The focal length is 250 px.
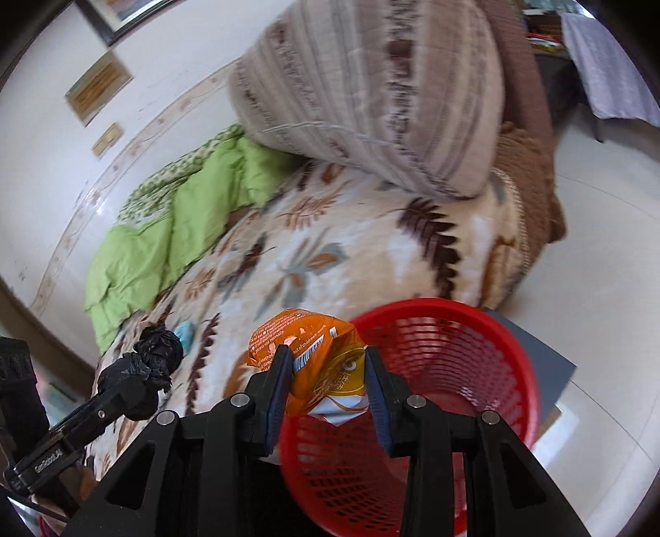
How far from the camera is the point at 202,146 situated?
0.78 meters

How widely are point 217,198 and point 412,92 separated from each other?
0.71 meters

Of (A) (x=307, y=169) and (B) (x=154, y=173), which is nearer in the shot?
(A) (x=307, y=169)

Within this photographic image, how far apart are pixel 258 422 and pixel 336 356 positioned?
0.05m

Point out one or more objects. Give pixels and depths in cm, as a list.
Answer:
- red basket [474,322]: 17.7 cm
- orange wrapper [314,364]: 11.0 cm

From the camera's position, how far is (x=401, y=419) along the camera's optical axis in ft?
0.25

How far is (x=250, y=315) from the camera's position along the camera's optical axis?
36.4cm

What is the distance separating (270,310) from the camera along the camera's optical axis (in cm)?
34.1

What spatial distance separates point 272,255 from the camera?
0.47 metres

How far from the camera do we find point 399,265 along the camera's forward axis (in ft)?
0.92

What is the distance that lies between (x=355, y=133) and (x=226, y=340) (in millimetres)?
351

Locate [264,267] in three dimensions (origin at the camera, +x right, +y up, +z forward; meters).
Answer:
(-0.113, 0.033, 0.456)

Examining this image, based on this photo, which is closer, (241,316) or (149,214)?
(241,316)

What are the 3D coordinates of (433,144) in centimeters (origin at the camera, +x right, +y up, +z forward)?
(10.5, 13.7, 20.4)

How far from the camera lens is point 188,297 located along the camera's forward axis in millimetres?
586

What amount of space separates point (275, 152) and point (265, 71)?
349 millimetres

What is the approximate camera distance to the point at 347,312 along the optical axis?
0.904ft

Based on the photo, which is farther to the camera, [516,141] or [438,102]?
[516,141]
